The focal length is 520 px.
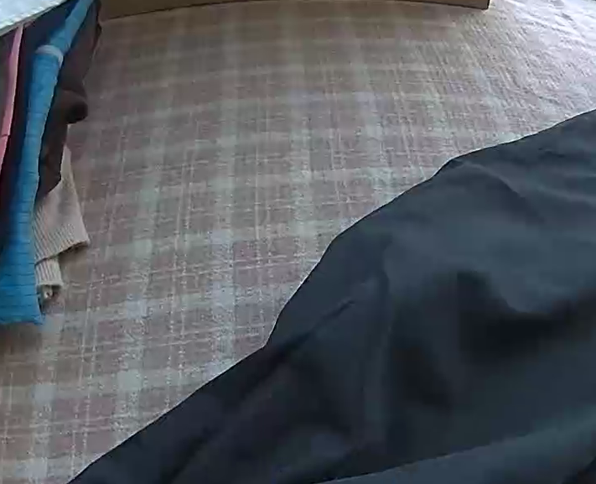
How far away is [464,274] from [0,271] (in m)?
0.22

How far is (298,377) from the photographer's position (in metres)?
0.20

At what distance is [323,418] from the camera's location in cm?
18.9

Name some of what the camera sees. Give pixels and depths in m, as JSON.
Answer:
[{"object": "pink checked cloth", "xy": [217, 138], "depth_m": 0.324}, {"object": "dark grey garment", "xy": [479, 304], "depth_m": 0.207}]

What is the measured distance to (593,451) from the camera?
0.568 feet

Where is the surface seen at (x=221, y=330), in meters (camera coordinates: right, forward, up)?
(-0.037, 0.243, -0.042)

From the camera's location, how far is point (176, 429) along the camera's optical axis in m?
0.19

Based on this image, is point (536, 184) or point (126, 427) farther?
point (536, 184)

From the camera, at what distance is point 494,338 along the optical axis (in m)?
0.20

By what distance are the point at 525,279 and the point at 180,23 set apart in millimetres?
360

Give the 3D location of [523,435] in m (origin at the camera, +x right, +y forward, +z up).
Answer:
(0.090, 0.180, -0.074)

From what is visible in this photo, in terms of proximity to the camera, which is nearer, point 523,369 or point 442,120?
point 523,369

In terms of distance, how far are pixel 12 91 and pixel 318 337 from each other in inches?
7.45

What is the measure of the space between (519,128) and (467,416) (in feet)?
0.71

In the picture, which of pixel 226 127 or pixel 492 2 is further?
pixel 492 2

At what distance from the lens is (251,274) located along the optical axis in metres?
0.26

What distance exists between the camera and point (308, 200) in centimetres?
28.9

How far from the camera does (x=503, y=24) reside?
415 mm
